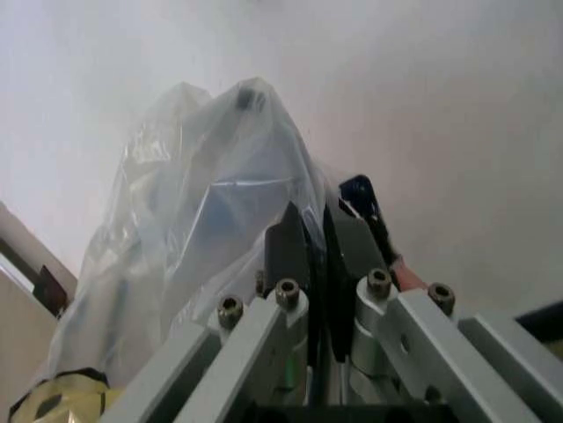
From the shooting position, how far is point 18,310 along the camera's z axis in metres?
1.58

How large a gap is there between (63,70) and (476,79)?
0.63m

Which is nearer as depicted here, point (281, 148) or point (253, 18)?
point (281, 148)

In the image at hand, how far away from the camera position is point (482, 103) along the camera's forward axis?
33.6 centimetres

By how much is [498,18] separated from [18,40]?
72.1cm

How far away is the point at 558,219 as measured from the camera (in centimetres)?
36.3

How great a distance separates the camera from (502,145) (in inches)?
13.66

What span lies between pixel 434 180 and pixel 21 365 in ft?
6.80

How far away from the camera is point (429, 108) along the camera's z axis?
1.164 feet

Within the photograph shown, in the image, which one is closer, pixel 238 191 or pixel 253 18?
pixel 238 191

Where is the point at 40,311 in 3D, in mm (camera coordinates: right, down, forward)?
(-1356, 421, 1614)

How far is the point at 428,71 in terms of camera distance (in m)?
0.34

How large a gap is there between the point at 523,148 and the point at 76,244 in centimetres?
88.9

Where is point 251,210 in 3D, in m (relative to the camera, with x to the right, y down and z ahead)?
(-0.014, -0.001, 0.147)

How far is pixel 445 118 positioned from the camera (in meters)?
0.35

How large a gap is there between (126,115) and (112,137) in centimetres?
5.7

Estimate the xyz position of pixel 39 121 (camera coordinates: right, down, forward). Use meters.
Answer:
(-0.478, -0.137, 0.567)

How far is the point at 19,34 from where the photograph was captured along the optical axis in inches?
19.39

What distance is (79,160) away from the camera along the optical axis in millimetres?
580

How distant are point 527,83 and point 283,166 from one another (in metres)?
0.34

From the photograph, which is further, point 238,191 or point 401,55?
point 401,55
